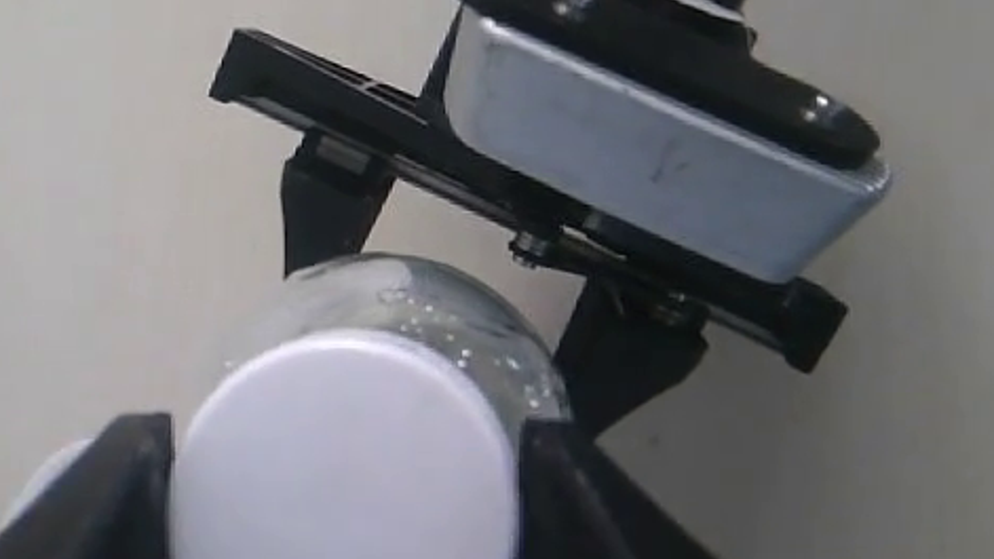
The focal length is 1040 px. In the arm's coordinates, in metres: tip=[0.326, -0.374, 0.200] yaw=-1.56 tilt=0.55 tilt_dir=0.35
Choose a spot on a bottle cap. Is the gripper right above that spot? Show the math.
Bottle cap: pixel (351, 519)
Spot straight below the gripper: (358, 496)
Error right in the image ≈ 0.002 m
Error up in the image ≈ -0.001 m
Image right, in the arm's axes = (cos(yaw), sin(yaw)) = (cos(-1.56), sin(-1.56)) = (0.011, -1.000)
Image up, in the arm's axes = (-sin(yaw), cos(yaw)) = (1.000, 0.011)
Move = error right × image right + error up × image up = 0.002 × (0.011, -1.000) + (-0.001) × (1.000, 0.011) = (-0.001, -0.002) m
New position = tip + move = (0.326, -0.374) + (-0.001, -0.002) = (0.325, -0.376) m
Distance to move = √((-0.001)² + (-0.002)²) = 0.002 m
Lined up (within 0.02 m)? 0.002 < 0.02, so yes
